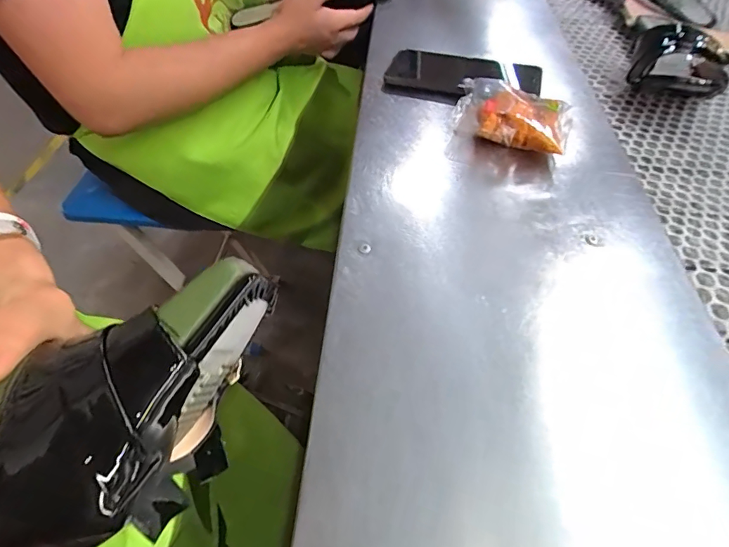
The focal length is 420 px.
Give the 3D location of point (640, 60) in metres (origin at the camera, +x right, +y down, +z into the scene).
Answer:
(0.301, -0.233, 0.464)

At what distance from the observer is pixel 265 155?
2.018 ft

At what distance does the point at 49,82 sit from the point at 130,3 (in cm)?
14.2

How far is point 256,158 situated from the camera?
61.0 centimetres

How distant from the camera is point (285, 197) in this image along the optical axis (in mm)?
683

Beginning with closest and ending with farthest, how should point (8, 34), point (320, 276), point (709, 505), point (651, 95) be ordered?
point (709, 505) < point (8, 34) < point (651, 95) < point (320, 276)

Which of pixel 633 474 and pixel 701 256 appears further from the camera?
pixel 633 474

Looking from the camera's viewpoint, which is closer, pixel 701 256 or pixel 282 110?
pixel 701 256

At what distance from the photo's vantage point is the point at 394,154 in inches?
15.57

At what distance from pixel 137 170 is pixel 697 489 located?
724 millimetres

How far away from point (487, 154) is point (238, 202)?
1.274ft

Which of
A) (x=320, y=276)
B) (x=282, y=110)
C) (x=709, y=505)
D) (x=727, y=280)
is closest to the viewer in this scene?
(x=727, y=280)

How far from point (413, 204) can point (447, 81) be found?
143 mm

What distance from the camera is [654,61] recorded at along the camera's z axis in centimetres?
45.2

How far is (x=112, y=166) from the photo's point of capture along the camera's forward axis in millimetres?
603

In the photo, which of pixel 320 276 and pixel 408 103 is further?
pixel 320 276

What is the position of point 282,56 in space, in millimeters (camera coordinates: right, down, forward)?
(-118, -311, 607)

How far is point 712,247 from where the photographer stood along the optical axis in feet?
1.08

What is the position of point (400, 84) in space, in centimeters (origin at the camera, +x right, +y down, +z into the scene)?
(3.8, -20.3, 45.3)

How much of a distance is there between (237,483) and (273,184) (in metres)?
0.44

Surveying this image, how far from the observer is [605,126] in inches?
17.57

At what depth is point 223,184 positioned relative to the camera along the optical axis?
24.06 inches

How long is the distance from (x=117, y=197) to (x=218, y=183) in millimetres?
203
